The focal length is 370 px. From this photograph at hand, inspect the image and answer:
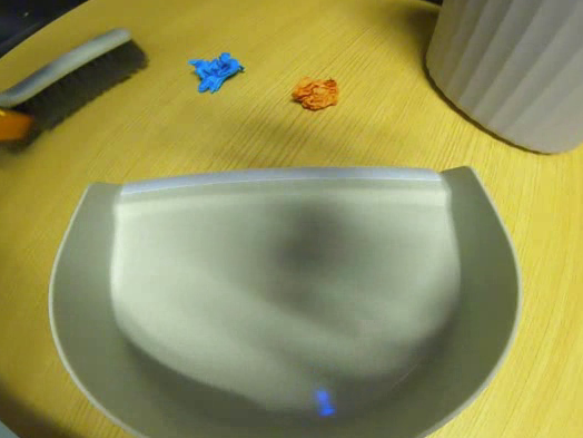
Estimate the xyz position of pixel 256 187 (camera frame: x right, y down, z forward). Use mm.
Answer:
(-18, -19, 186)

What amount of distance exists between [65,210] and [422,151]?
296mm

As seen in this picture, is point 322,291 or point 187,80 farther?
point 187,80

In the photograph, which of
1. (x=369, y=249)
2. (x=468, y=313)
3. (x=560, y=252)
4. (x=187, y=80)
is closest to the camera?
(x=468, y=313)

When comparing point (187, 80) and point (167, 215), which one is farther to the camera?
point (187, 80)

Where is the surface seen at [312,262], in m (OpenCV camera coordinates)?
(0.010, 0.024, 0.176)

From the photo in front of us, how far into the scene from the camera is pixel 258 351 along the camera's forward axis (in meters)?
0.156

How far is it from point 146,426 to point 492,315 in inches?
5.99

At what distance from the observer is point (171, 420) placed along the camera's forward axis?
118mm

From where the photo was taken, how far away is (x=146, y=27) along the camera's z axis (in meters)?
0.403

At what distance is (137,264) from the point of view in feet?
0.583

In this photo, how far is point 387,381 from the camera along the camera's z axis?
143 millimetres

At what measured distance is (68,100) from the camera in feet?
0.942

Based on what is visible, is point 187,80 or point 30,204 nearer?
point 30,204

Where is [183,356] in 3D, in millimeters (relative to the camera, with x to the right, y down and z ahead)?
(-53, 73, 154)

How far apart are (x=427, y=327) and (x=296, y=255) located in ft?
0.251

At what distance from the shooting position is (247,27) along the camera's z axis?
14.93 inches

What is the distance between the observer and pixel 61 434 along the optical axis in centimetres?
16.5

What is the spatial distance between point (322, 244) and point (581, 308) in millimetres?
223

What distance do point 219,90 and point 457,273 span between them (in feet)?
0.880

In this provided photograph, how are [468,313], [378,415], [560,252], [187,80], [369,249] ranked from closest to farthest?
[378,415]
[468,313]
[369,249]
[560,252]
[187,80]

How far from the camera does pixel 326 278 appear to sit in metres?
0.172

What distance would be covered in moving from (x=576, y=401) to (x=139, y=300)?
0.314 m
